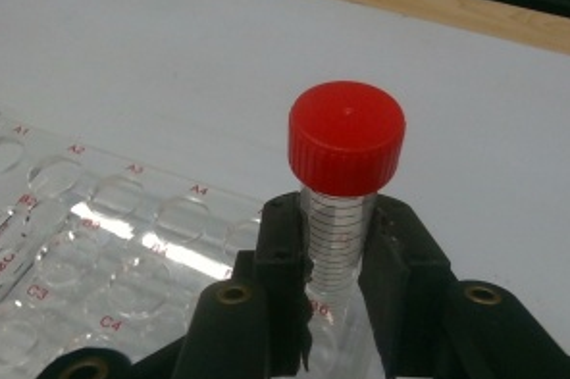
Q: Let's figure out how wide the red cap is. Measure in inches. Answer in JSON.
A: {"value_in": 0.6}
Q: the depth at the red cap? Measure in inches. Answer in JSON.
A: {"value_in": 2.3}
